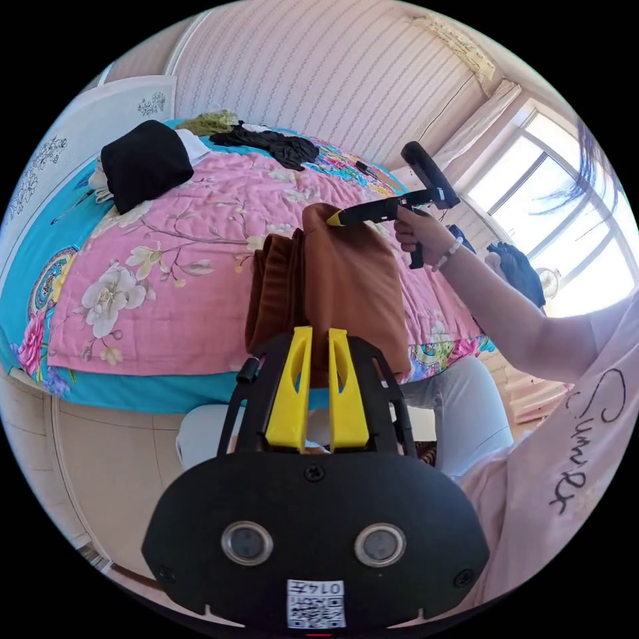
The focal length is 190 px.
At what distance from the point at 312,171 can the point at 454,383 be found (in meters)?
0.927

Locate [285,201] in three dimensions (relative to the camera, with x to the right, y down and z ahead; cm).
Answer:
(-10.4, -34.5, 44.4)

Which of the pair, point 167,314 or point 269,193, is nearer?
point 167,314

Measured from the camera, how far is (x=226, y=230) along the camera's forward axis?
307mm

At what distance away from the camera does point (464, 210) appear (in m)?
1.362

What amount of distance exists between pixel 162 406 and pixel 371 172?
1.635 meters

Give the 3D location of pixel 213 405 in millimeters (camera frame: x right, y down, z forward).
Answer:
(-159, 115, 233)

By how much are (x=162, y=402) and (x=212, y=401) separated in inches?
3.23

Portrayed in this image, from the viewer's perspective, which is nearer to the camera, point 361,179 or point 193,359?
point 193,359

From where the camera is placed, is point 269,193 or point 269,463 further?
point 269,193

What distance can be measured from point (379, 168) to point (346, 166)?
747mm

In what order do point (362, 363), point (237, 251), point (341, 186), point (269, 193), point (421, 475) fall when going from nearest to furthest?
point (421, 475), point (362, 363), point (237, 251), point (269, 193), point (341, 186)

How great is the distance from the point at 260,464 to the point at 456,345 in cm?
65.2

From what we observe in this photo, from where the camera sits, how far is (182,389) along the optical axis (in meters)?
0.213

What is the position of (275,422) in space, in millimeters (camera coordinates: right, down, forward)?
(-18, 37, 65)

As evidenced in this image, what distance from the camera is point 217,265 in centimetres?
27.3

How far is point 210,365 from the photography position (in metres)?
0.226

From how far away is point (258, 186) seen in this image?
42.4cm

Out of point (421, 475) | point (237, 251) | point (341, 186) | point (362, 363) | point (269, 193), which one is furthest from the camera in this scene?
point (341, 186)

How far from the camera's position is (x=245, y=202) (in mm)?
371

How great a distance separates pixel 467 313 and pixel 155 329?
915 mm

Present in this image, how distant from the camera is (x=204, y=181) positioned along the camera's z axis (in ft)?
1.153

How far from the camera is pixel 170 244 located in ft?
0.797
